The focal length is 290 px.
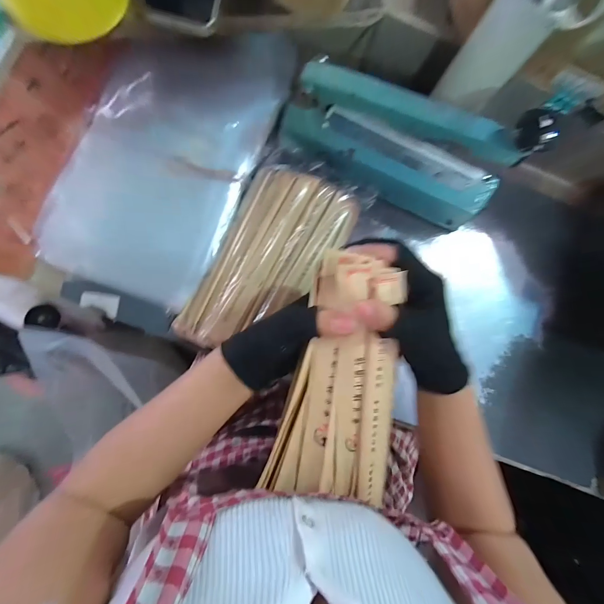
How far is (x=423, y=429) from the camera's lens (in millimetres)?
309

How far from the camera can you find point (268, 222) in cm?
39.2

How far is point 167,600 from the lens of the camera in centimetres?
14.8

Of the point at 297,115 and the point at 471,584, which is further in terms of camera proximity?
the point at 297,115

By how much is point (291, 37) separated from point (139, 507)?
0.614 meters

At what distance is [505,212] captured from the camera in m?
0.522

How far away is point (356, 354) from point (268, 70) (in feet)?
1.458

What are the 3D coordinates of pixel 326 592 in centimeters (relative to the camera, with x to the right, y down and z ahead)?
(1.5, 17.4, 17.1)

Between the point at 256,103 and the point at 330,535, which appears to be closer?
the point at 330,535

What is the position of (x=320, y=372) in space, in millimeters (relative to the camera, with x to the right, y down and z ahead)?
(17, 64, 259)

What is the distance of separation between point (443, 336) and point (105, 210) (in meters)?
0.450

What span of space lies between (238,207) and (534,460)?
2.295ft

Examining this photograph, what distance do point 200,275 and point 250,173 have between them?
0.527ft

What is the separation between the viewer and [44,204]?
0.369m

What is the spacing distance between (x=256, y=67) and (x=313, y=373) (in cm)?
45.7

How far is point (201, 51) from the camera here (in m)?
0.411

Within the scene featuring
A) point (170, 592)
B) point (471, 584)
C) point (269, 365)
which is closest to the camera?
point (170, 592)

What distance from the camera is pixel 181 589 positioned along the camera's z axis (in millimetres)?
158

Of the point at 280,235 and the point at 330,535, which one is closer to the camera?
the point at 330,535

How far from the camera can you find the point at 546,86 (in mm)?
379

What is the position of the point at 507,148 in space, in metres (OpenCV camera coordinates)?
(0.229, -0.171, 0.318)

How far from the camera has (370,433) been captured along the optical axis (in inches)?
10.32

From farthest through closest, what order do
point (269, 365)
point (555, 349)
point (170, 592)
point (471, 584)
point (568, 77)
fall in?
point (555, 349) → point (568, 77) → point (269, 365) → point (471, 584) → point (170, 592)
